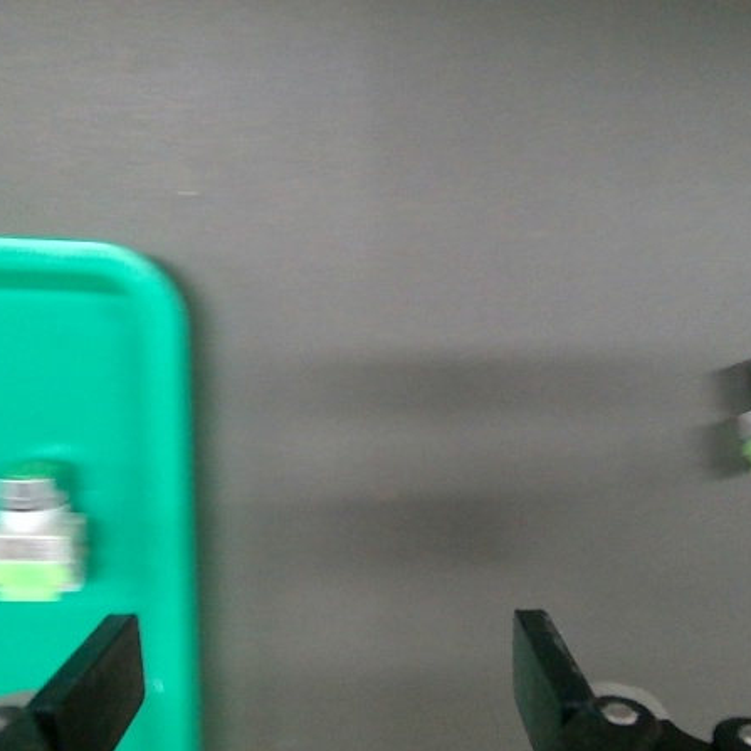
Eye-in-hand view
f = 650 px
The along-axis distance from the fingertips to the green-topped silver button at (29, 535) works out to 13.7 cm.
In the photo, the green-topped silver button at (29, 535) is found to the left of the gripper.
